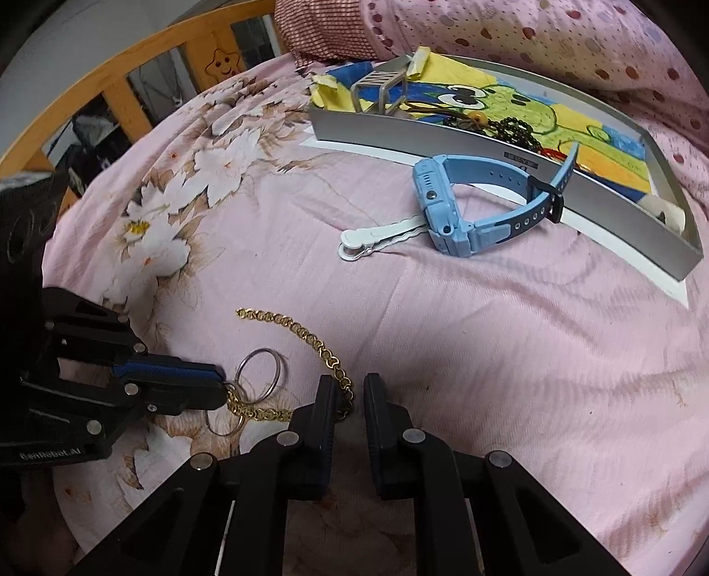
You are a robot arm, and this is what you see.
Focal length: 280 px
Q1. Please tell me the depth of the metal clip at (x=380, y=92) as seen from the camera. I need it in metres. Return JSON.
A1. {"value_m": 0.183}

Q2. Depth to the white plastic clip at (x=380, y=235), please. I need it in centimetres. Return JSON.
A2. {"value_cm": 15.0}

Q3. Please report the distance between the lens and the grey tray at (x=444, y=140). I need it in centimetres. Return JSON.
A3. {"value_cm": 16.7}

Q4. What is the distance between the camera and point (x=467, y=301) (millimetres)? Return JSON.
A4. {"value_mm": 124}

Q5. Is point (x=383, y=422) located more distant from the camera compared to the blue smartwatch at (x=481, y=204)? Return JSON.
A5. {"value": false}

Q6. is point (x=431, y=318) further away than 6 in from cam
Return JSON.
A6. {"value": false}

